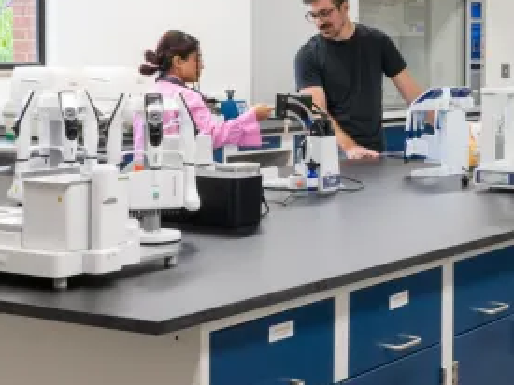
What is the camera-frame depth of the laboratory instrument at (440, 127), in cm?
457.4
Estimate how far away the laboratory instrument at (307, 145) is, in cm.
395.5
